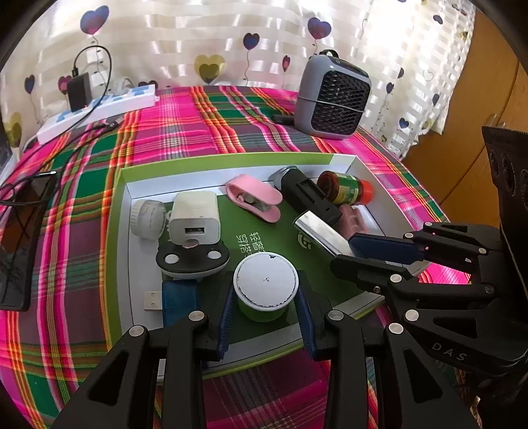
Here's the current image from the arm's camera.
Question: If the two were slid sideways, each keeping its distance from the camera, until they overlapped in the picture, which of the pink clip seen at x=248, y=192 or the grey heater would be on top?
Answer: the pink clip

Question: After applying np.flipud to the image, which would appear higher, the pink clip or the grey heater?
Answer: the pink clip

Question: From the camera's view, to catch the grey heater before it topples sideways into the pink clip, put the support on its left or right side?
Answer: left

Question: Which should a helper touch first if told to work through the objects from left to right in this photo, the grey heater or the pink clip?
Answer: the pink clip

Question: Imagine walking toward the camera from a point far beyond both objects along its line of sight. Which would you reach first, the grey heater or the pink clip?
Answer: the grey heater

